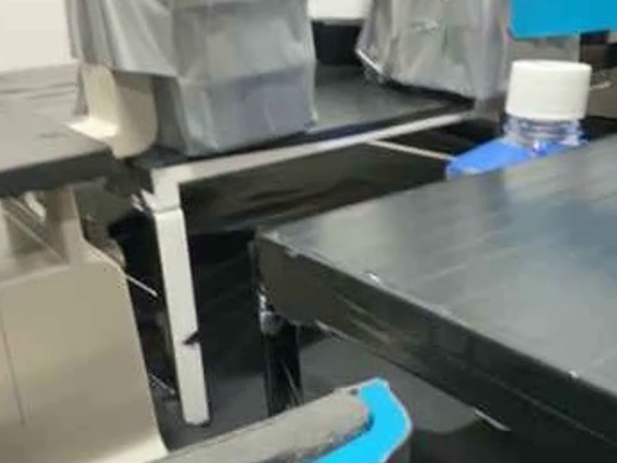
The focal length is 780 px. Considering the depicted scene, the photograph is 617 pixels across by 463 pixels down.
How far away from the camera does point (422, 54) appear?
0.537 m

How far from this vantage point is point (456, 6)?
19.54 inches

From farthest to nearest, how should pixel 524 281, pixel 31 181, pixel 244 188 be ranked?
pixel 244 188 > pixel 31 181 > pixel 524 281

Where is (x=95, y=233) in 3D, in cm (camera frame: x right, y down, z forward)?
(-11.5, 0.1, 42.1)

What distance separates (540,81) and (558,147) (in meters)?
0.035

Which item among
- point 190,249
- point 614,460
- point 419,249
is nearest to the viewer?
point 614,460

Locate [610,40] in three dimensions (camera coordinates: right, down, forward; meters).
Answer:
(0.220, -0.139, 0.596)

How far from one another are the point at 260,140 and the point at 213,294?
23.0 cm

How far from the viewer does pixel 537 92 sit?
41.3 cm

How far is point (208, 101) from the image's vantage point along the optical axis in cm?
39.9

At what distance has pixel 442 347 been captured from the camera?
22.4 cm

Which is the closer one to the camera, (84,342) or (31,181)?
(31,181)

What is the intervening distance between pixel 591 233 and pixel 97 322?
0.744 ft

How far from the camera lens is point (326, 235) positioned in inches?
11.46

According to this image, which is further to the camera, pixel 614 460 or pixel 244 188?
pixel 244 188

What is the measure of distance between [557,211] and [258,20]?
186 millimetres

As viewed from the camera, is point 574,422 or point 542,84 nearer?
point 574,422

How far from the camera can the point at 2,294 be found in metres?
0.348

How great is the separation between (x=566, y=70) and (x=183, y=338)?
0.245 meters

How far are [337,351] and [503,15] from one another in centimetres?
23.6

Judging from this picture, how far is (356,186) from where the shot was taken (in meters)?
0.898

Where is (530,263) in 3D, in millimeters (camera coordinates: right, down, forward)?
(71, 11, 255)

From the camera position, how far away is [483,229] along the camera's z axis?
28.9cm
